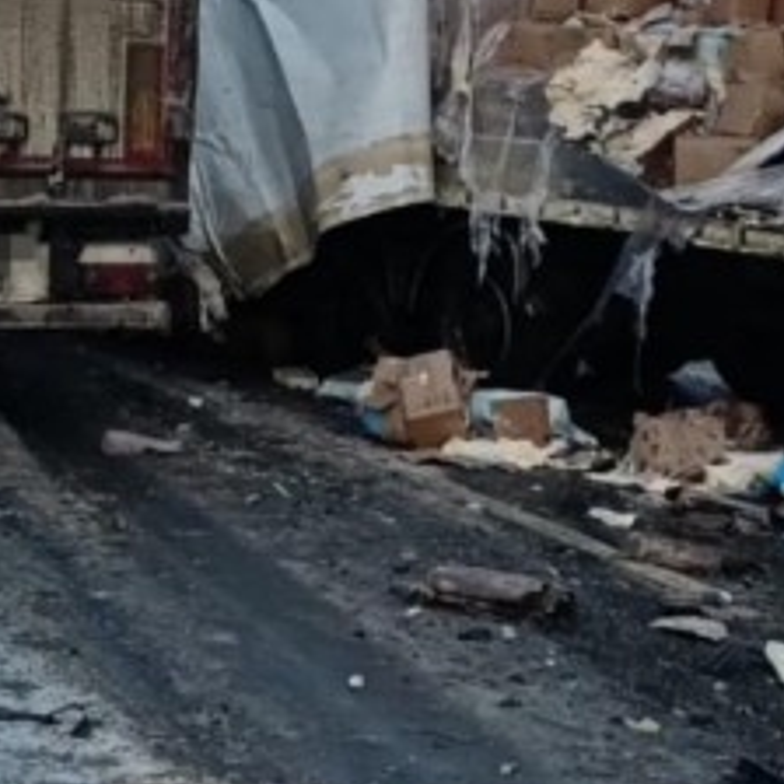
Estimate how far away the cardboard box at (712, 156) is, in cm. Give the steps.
Edges: (673, 145), (753, 145)
Actual size: about 33.4 cm
Size in pixels = 753 - 673 = 80 px
Focal length: about 2170 px
Depth = focal length * actual size / size in pixels = 2170 * 33.4 / 80 = 906.0 cm
